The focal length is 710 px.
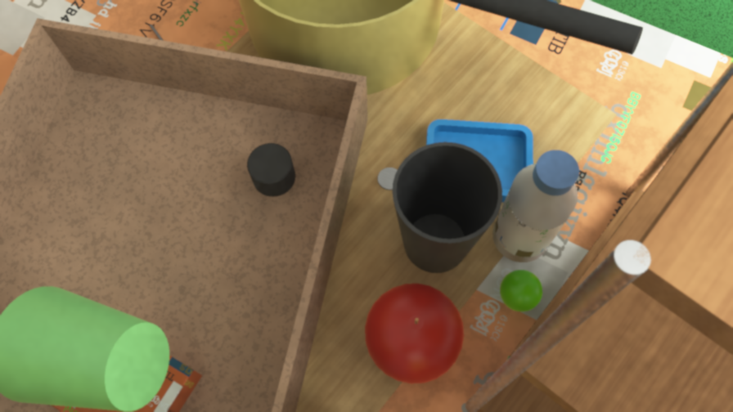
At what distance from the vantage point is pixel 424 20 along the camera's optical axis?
61.9cm

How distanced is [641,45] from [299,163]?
0.36 meters

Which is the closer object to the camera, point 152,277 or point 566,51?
point 152,277

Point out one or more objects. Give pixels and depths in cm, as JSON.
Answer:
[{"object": "coin", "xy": [386, 178], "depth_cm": 64.4}, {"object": "bottle", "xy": [537, 207], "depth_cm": 51.6}, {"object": "ball", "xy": [521, 290], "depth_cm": 57.1}, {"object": "cup", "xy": [78, 353], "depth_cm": 46.0}]

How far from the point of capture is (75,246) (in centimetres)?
62.3

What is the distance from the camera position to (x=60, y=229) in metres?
0.63

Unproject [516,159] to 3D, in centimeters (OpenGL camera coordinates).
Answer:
(13.8, 4.2, -64.8)

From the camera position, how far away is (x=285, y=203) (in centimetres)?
63.6

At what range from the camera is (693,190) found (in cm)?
21.6

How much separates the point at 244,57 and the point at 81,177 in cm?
19.1

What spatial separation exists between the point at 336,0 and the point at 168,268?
0.32 m

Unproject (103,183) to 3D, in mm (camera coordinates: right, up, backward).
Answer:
(-241, 21, -646)

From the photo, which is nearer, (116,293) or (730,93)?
(730,93)

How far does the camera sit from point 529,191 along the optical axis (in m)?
0.51

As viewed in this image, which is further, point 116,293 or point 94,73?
point 94,73

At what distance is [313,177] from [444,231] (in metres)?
0.13

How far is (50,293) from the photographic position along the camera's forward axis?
50.6cm

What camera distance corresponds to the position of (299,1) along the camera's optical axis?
0.72 m
